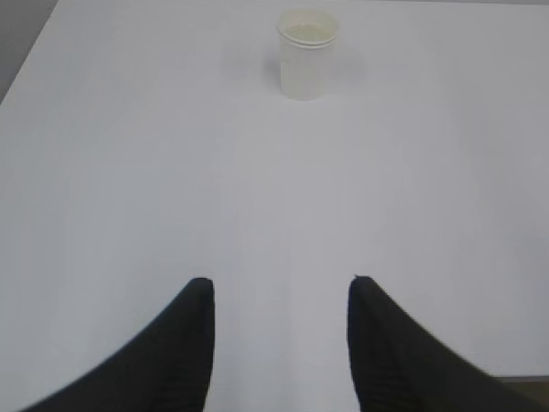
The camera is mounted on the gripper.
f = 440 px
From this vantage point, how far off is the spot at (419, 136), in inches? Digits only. 19.7
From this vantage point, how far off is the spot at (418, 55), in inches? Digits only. 23.3
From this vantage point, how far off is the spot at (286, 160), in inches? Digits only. 18.5
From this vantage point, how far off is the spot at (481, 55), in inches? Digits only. 23.5
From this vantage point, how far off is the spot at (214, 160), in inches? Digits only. 18.3
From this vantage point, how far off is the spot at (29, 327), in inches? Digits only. 13.9
